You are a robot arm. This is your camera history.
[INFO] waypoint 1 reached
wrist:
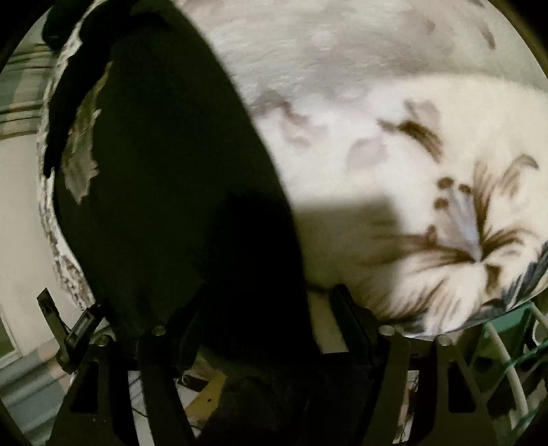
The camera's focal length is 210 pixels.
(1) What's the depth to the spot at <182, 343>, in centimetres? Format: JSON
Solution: {"answer_cm": 6.8}
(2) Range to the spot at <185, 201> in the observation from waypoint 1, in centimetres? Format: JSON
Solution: {"answer_cm": 10.7}
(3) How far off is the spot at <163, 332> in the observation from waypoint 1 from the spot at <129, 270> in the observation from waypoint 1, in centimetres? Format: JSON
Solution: {"answer_cm": 10.6}
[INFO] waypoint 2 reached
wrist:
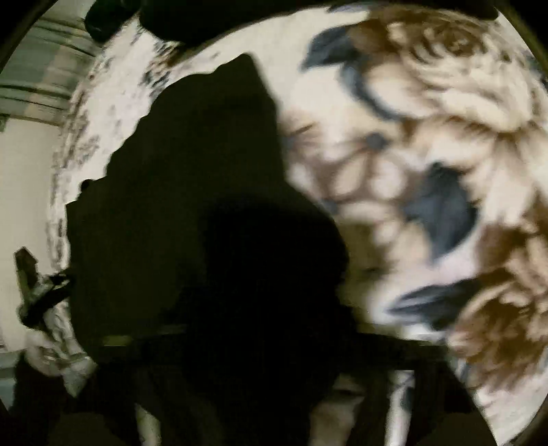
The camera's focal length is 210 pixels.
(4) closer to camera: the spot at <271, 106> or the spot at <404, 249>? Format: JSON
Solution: {"answer": "spot at <404, 249>"}
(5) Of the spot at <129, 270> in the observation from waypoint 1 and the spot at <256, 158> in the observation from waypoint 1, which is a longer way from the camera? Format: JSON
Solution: {"answer": "spot at <129, 270> in the observation from waypoint 1"}
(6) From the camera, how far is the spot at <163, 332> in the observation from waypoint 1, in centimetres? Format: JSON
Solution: {"answer_cm": 6.9}
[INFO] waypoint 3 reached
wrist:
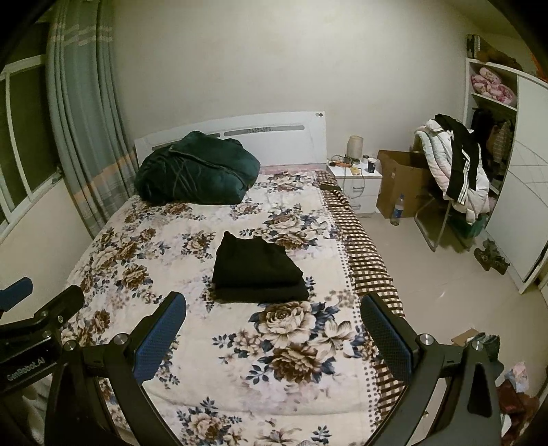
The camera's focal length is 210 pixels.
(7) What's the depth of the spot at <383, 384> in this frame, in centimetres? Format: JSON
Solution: {"answer_cm": 42.2}
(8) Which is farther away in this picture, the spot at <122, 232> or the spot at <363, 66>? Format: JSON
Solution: {"answer": "spot at <363, 66>"}
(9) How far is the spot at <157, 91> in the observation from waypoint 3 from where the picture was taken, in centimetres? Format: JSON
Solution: {"answer_cm": 127.5}
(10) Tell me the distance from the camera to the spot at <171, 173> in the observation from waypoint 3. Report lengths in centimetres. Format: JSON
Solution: {"answer_cm": 116.9}
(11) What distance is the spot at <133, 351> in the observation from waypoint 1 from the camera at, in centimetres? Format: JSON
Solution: {"answer_cm": 6.0}
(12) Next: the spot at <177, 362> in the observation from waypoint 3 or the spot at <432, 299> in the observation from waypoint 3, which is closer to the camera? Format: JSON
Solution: {"answer": "spot at <177, 362> in the observation from waypoint 3"}
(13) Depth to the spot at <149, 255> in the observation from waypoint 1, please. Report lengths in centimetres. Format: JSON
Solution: {"answer_cm": 13.4}
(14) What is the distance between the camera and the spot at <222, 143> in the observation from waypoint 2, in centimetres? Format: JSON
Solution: {"answer_cm": 10.2}
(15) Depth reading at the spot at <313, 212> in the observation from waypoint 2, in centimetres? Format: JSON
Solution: {"answer_cm": 8.8}
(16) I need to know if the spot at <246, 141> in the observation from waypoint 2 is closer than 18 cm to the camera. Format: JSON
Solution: {"answer": true}
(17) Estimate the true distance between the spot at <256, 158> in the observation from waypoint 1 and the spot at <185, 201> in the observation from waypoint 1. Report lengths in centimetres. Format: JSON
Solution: {"answer_cm": 4.7}
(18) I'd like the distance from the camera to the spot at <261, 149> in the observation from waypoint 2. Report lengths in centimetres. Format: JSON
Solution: {"answer_cm": 9.6}
